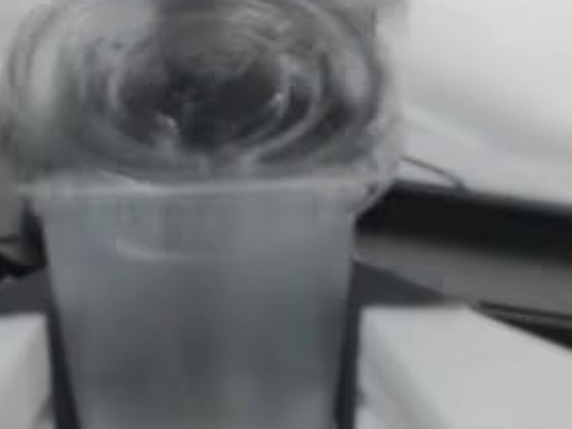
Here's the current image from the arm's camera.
Please estimate how far the spot at (x=458, y=207) lies from the spot at (x=501, y=280). Answer in centimeters. Round it. Write numbers in words.
Answer: Nine centimetres.
dist the spot at (x=491, y=11) to the spot at (x=550, y=248)? Answer in centimeters. Round it. Write numbers in words.
Answer: Nineteen centimetres.
I want to know how far the spot at (x=550, y=248) is from the camera. Answer in centimeters. Round it. Write numbers in words.
Answer: Seventy-three centimetres.
In terms of distance from the camera, does the spot at (x=423, y=29) exceed the spot at (x=458, y=207)? True or false?
Answer: True.
Check which of the spot at (x=427, y=74) and the spot at (x=442, y=242) is farther from the camera.
Answer: The spot at (x=427, y=74).
Which of these two is further from the camera: the spot at (x=491, y=11), the spot at (x=501, y=280)?
Answer: The spot at (x=491, y=11).
What's the spatial distance between the spot at (x=423, y=29) and the spot at (x=442, y=242)? Answer in centimeters. Round it. Write numbers in words.
Answer: Twenty-one centimetres.
